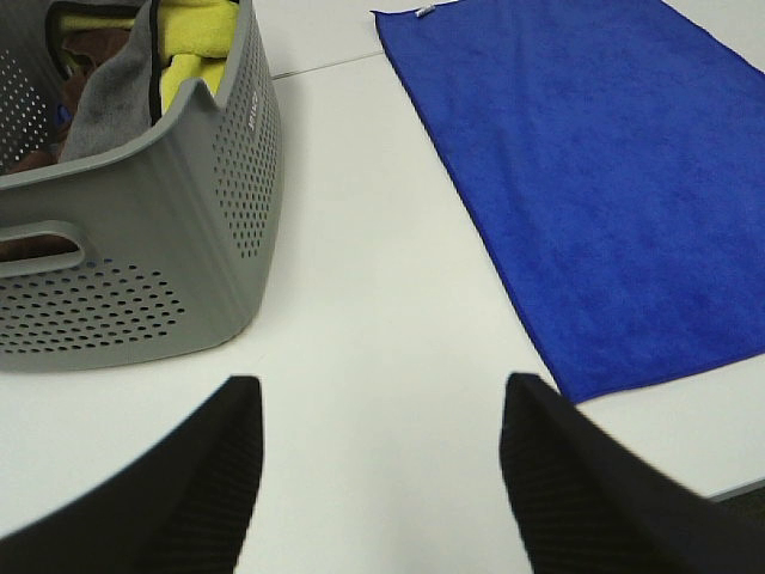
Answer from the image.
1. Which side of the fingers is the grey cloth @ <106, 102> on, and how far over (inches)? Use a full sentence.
Lining my fingers up with the grey cloth @ <106, 102> takes a sideways move of 8 inches left.
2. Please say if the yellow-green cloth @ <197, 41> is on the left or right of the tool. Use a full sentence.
Relative to my fingers, the yellow-green cloth @ <197, 41> is on my left.
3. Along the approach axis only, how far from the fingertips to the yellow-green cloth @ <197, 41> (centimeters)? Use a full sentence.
Looking down the gripper's axis, the fingertips are behind the yellow-green cloth @ <197, 41> by 42 centimeters.
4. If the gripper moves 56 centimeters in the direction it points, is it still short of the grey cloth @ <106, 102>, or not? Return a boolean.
False
